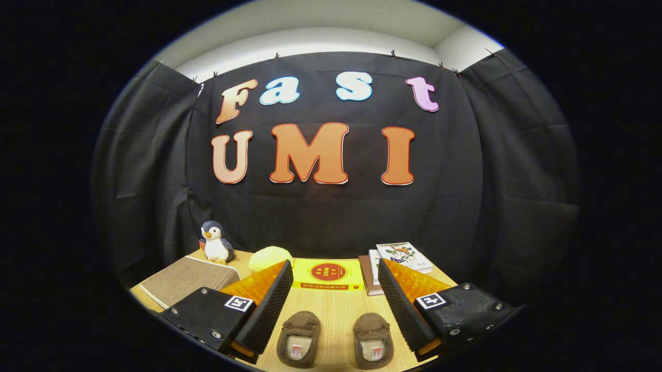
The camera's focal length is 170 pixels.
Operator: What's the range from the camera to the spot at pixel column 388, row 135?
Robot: 707 millimetres
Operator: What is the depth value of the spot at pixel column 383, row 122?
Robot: 699 millimetres
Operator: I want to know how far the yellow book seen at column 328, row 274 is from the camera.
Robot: 526 millimetres
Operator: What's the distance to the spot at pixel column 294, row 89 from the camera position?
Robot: 700 millimetres
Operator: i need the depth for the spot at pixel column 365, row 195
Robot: 740 millimetres
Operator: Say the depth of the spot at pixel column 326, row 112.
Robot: 702 millimetres
